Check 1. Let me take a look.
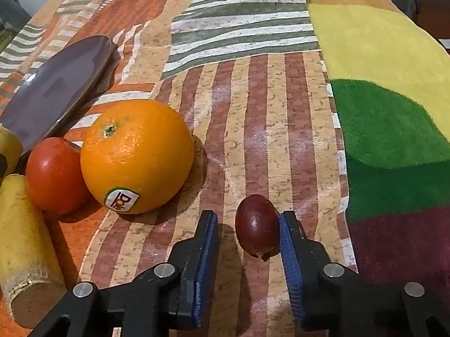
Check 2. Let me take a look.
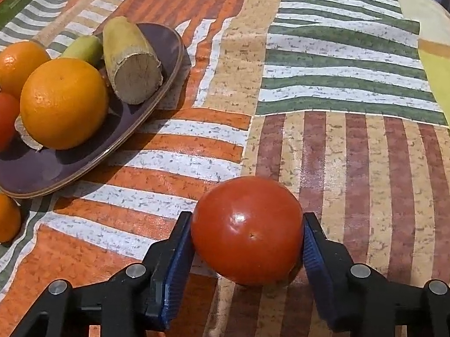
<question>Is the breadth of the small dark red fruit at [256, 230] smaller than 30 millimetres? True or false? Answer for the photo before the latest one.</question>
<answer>true</answer>
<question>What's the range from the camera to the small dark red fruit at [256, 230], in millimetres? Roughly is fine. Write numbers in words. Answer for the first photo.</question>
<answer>one hundred seven millimetres</answer>
